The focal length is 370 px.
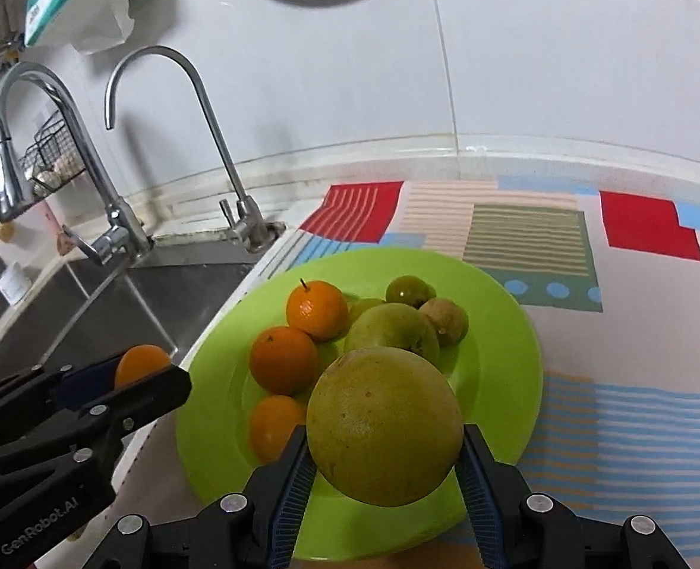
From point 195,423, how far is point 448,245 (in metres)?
0.235

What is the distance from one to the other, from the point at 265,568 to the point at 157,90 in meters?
0.583

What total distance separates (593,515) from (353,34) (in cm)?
43.2

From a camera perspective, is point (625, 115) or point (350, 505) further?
point (625, 115)

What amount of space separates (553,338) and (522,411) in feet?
0.232

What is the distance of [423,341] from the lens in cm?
17.6

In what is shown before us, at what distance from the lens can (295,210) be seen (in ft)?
1.452

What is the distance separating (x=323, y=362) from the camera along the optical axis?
22.4 cm

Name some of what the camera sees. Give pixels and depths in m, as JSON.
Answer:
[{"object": "large yellow-green pear", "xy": [383, 424], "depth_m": 0.083}, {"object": "patterned mat", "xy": [677, 431], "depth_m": 0.124}]

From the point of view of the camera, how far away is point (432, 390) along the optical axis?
90 millimetres

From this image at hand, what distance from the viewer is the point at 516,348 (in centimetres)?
18.1

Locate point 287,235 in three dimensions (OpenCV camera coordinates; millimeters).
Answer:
(-68, -54, 393)

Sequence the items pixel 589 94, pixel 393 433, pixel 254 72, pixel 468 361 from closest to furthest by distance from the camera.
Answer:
pixel 393 433
pixel 468 361
pixel 589 94
pixel 254 72

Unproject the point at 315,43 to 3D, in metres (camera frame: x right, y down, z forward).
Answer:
(-0.044, -0.264, 0.335)

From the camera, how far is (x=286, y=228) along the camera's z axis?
1.357 ft

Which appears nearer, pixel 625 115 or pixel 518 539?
pixel 518 539

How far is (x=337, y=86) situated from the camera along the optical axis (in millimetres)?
364

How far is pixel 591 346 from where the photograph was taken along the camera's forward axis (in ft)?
0.610
